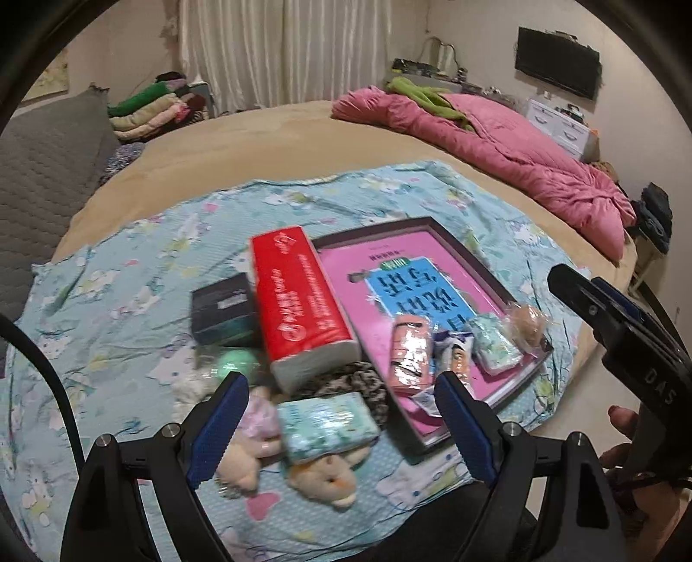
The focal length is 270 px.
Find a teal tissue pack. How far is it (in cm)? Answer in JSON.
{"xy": [327, 426], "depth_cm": 19.8}
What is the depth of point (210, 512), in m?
0.169
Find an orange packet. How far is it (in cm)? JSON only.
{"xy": [411, 355], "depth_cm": 27.1}
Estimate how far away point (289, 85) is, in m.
1.993
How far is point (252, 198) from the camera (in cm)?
52.2
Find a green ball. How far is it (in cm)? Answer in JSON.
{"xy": [234, 361], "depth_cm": 23.5}
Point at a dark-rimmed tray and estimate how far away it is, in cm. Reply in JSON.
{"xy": [438, 241], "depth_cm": 43.1}
